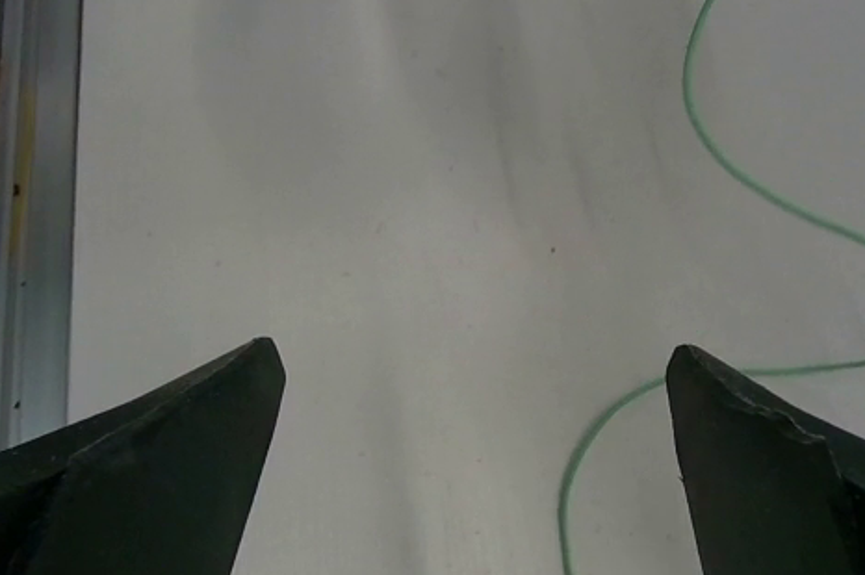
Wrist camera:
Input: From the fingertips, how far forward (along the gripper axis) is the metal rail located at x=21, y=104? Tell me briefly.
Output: The approach-axis offset between the TCP and the metal rail located at x=21, y=104 is 23.8 centimeters.
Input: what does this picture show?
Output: a mostly bare, pale surface seen between two dark gripper fingers, with a thin green cord on the right and a metal rail on the left.
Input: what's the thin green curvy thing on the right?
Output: it looks like a green cable or cord.
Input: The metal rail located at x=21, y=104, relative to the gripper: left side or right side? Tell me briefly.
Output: Relative to the end effector, the metal rail located at x=21, y=104 falls on the left.
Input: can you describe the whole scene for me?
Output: the camera looks at a whitish surface with faint smudges and a few small dark specks. two dark gripper fingers poke in from the bottom corners, and nothing is held between them. a green cord curves in on the right side, and a silvery metal rail runs along the left edge.
